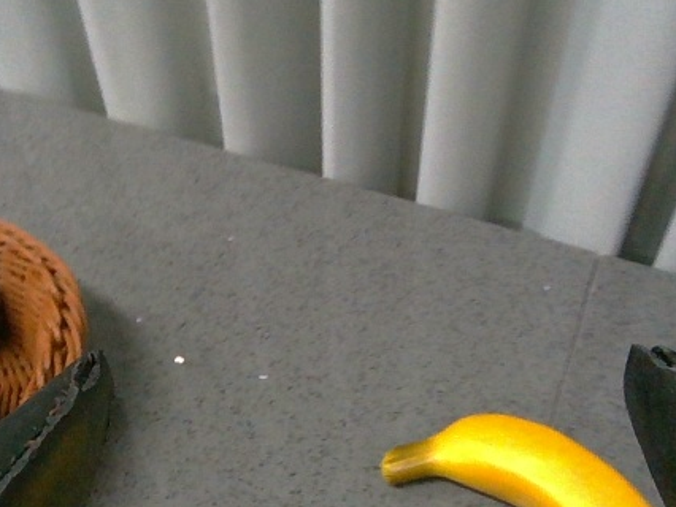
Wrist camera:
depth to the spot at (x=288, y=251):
18.2 in
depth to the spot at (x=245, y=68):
20.0 in
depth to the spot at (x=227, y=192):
20.5 in
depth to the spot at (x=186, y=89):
22.6 in
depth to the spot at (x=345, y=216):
19.5 in
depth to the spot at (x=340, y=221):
19.3 in
